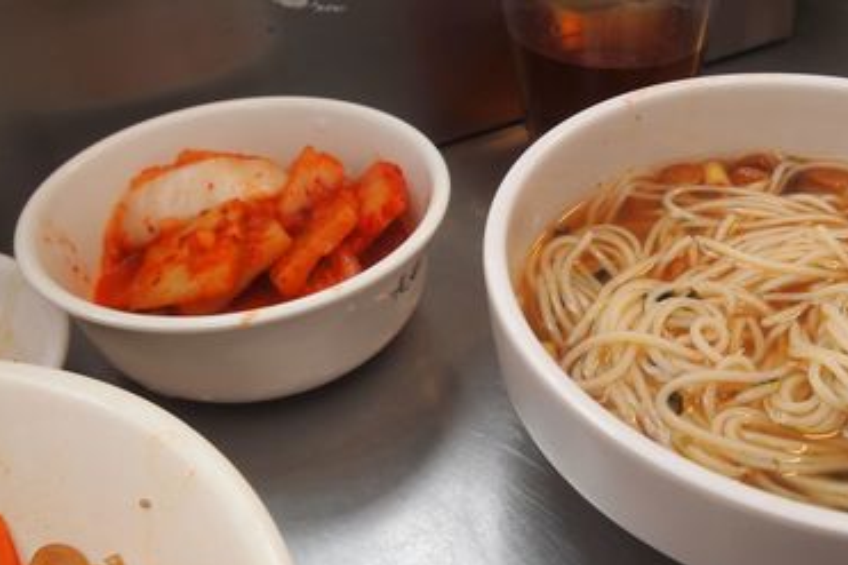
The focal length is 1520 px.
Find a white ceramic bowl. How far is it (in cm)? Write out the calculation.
Location: (245, 335)
Opposite edges: (26, 271), (433, 234)
Span in pixels = sqrt((433 - 26)^2 + (271 - 234)^2) = 409 px
Real span ≈ 11.4 cm
Depth = focal length * real span / span in pixels = 1520 * 11.4 / 409 = 42.4 cm
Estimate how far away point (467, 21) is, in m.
0.53
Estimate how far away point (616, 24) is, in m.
0.50
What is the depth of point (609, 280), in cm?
42.4
